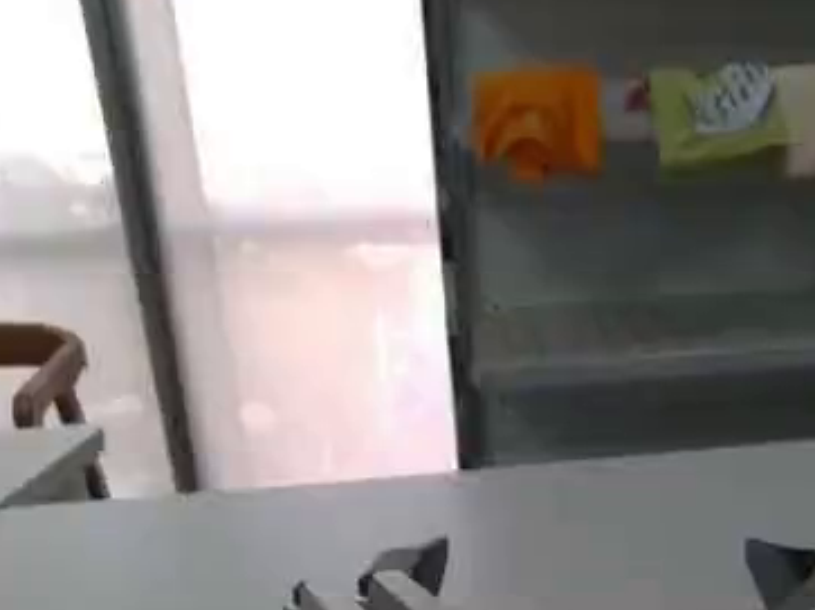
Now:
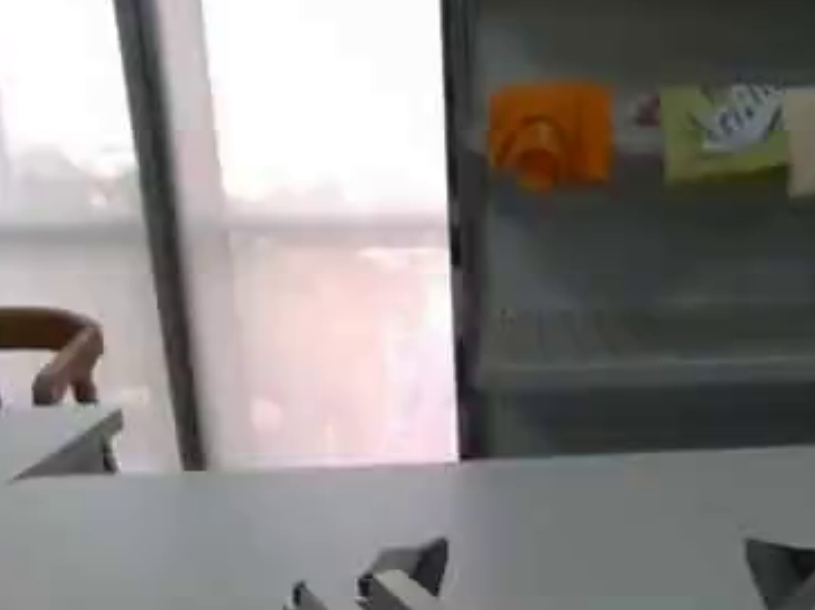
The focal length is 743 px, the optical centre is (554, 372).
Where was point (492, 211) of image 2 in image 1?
[483, 205]
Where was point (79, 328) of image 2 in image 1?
[60, 342]
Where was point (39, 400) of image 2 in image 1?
[20, 420]
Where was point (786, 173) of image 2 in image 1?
[784, 155]
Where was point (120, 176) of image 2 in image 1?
[98, 182]
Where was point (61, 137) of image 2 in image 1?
[35, 145]
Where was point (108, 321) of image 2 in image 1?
[90, 333]
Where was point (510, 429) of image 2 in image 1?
[509, 427]
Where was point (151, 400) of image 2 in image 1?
[140, 411]
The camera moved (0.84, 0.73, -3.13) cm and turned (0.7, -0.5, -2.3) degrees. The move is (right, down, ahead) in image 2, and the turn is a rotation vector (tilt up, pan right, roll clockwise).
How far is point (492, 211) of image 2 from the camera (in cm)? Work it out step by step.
In image 1: (483, 205)
Lens distortion: small
Corrected for the turn = (483, 205) rotated by (-0.7, 0.5, 2.3) degrees = (496, 212)
Shift in x = 496 − 492 = 4 px, too small to triangulate
Estimated depth ≈ 148.7 cm
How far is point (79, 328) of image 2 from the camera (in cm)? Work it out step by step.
In image 1: (60, 342)
Lens distortion: small
Corrected for the turn = (60, 342) rotated by (-0.7, 0.5, 2.3) degrees = (71, 332)
Shift in x = 71 − 79 = -8 px, too small to triangulate
Estimated depth ≈ 150.6 cm
